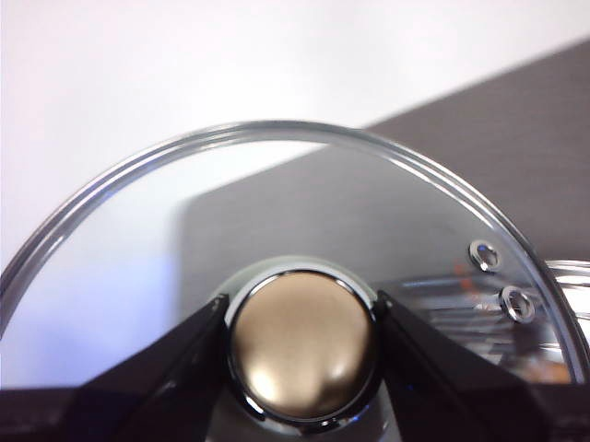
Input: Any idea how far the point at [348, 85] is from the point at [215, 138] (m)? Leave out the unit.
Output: 0.595
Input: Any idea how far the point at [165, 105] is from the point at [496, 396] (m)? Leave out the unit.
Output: 0.730
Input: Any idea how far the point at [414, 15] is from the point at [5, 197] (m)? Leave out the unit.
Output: 0.695
